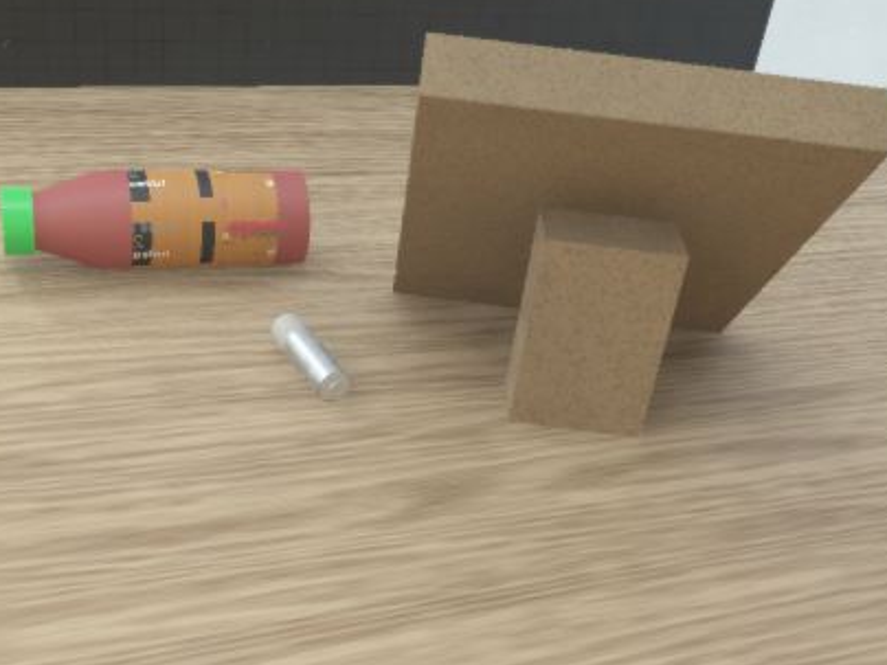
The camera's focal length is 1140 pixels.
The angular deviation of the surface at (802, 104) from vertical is 48°.
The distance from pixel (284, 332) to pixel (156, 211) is 8.9 cm.
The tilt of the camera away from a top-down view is 62°.
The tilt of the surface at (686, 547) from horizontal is 0°.
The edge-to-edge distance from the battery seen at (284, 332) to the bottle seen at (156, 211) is 5.9 cm.
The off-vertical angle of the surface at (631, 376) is 0°.
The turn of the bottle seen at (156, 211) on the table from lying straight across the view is 19°.
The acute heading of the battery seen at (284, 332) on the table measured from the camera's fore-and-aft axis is 34°.
